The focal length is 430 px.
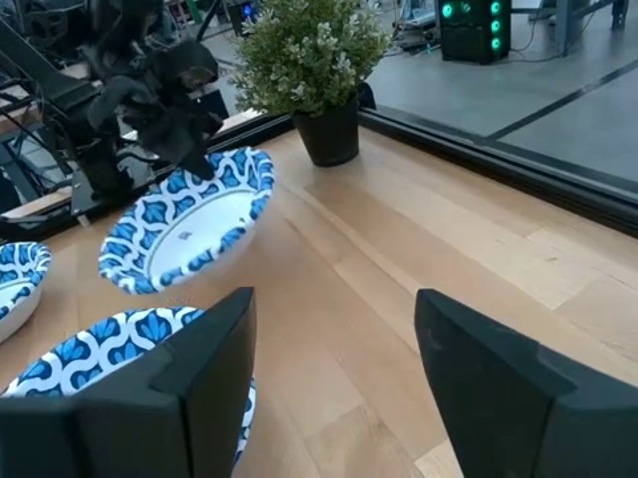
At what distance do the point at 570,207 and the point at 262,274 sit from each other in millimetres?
280

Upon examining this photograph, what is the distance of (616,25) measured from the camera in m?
3.381

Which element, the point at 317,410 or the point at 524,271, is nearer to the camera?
the point at 317,410

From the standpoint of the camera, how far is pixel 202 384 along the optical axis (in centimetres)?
6.2

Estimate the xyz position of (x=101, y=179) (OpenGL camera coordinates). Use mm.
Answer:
(-314, 85, -604)

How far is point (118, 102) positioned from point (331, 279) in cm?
24.8

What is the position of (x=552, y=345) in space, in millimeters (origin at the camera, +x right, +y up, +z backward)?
(147, -68, -276)

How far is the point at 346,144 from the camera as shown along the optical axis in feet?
1.784

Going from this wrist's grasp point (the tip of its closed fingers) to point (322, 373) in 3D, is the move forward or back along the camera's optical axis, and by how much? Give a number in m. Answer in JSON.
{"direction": "forward", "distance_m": 0.190}

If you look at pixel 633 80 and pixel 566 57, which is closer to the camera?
pixel 633 80

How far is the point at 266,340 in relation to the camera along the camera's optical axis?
0.339 meters

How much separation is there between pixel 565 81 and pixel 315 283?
303.4 centimetres

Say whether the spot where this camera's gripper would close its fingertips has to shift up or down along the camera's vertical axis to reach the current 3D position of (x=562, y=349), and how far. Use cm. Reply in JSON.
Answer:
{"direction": "down", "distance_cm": 5.0}

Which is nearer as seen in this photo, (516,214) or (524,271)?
(524,271)

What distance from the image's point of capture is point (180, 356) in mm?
68

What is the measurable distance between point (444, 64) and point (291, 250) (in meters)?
3.728

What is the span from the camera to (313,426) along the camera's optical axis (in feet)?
0.879

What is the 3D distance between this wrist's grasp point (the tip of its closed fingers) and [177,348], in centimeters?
4.9

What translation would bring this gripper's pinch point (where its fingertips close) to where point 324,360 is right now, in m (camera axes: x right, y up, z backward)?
(-0.002, -0.069, -0.199)

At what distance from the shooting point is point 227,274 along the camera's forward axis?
1.390 ft

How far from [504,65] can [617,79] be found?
83.7 cm

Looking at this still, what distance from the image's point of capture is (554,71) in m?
2.950

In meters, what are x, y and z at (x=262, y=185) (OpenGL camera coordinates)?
(-0.054, 0.051, -0.403)

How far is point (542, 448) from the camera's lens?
6.3cm

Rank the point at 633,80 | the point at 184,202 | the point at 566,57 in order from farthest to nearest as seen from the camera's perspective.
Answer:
the point at 566,57, the point at 633,80, the point at 184,202

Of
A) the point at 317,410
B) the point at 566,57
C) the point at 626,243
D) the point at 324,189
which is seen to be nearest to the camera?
the point at 317,410

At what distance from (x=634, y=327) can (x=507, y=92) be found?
2.974 meters
